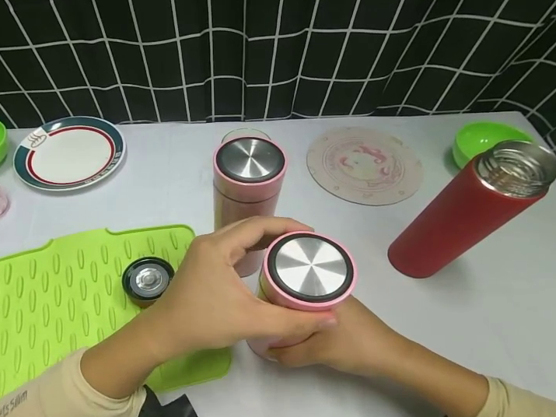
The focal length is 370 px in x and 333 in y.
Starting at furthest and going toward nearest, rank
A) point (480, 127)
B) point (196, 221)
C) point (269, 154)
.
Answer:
point (480, 127), point (196, 221), point (269, 154)

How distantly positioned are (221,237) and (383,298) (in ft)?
1.039

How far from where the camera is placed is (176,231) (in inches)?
19.96

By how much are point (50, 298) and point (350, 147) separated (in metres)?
0.514

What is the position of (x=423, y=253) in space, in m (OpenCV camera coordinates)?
(0.173, 0.061, 0.491)

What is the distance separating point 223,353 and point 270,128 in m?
0.415

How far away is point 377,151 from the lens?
64.4 cm

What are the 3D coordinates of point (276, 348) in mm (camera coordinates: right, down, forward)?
(-1, 152, 366)

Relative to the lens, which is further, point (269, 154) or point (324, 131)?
point (324, 131)

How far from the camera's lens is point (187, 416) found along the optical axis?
296 millimetres

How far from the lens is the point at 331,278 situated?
0.290m

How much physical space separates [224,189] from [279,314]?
140 millimetres

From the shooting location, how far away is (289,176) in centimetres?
60.5

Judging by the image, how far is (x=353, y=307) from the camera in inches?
14.74

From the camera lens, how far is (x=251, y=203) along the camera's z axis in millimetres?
351

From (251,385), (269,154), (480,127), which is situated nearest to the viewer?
(269,154)

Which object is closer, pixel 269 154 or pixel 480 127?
pixel 269 154

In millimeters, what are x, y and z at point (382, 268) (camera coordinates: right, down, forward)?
(137, 89, 529)

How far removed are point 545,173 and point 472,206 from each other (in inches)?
2.46

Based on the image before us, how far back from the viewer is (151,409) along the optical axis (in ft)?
0.943

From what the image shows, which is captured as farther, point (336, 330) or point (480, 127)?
point (480, 127)

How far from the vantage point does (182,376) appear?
39.4 centimetres

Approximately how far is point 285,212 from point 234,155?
0.836 feet
